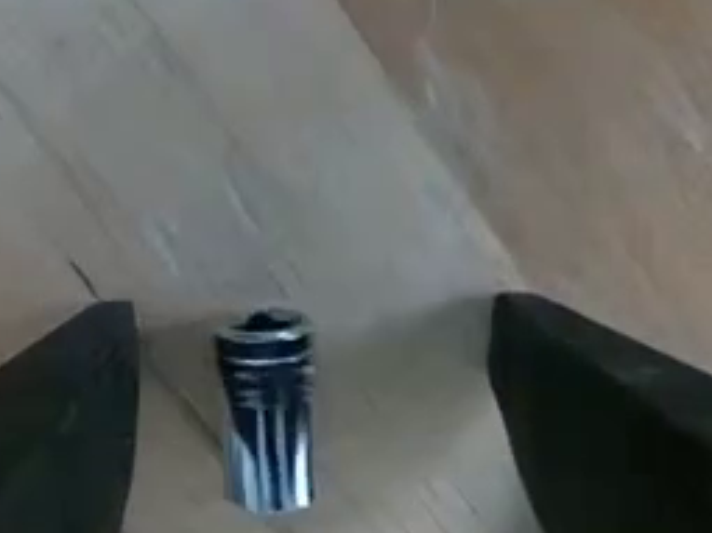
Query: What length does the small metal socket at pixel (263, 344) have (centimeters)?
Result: 2.4 cm or so.
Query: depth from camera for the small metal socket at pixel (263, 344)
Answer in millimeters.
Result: 103 mm, roughly.
